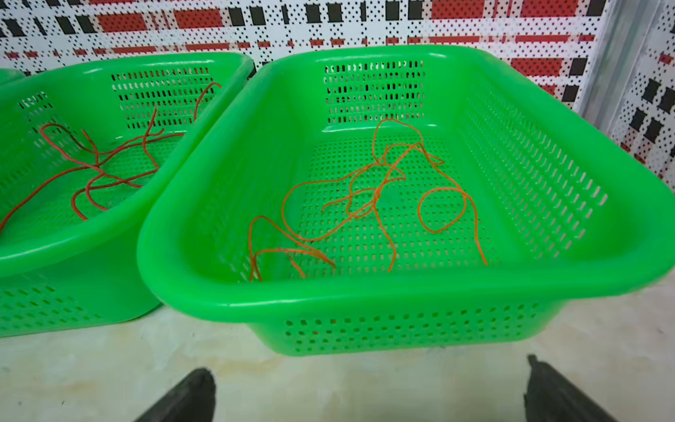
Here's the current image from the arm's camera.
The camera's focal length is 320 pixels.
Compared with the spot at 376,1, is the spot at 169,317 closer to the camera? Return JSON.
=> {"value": true}
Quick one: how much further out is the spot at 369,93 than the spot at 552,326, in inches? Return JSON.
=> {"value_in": 8.8}
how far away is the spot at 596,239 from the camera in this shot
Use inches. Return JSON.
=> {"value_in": 6.6}
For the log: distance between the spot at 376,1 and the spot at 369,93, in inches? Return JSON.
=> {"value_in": 4.6}
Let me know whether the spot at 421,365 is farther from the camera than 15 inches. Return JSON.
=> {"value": false}
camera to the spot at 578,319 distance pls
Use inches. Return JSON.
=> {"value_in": 7.9}
